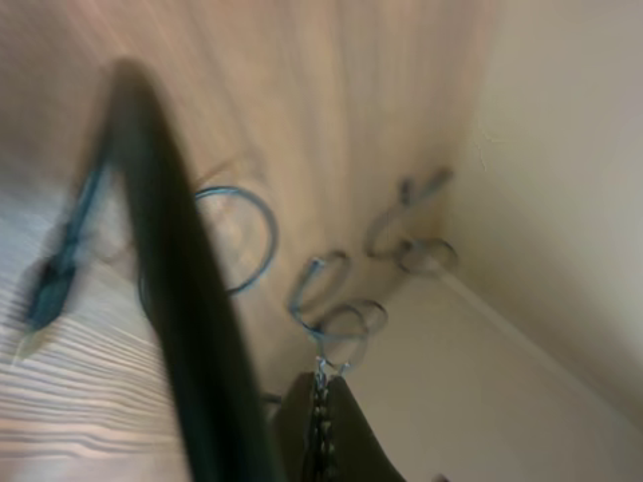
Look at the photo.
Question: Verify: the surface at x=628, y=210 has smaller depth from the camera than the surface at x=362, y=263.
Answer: yes

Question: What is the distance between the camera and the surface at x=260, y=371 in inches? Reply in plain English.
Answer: It's roughly 27.7 in from the lens.

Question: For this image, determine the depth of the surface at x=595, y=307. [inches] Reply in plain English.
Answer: It's about 28.0 in away.

